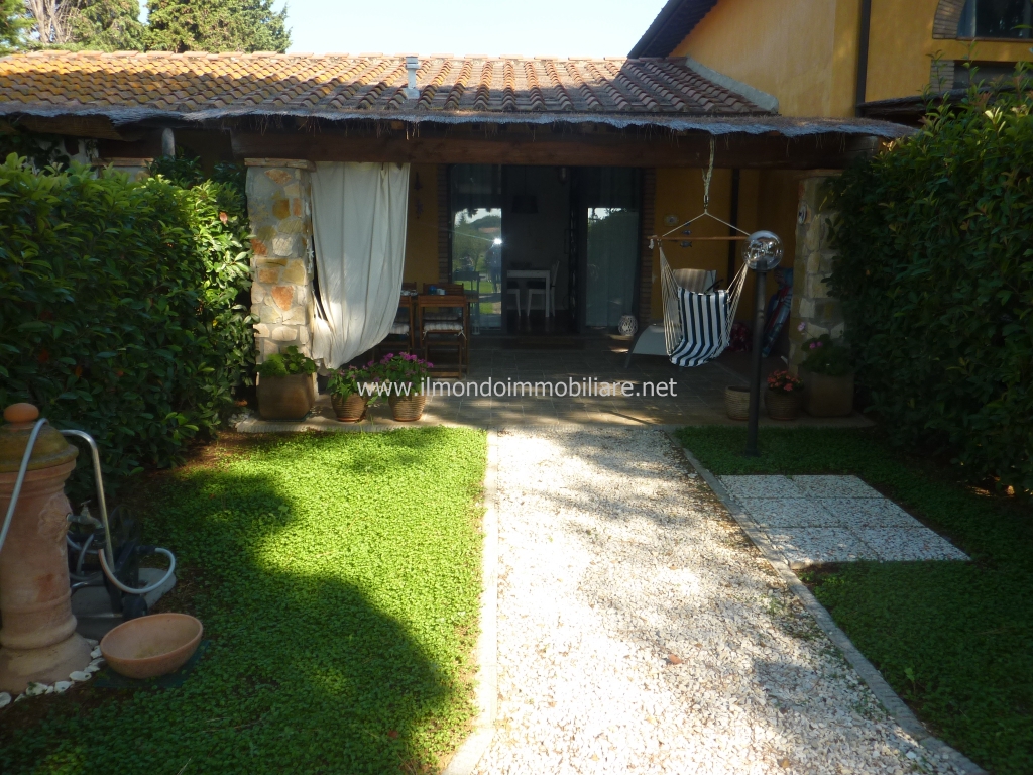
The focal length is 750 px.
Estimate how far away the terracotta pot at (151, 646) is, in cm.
251.1
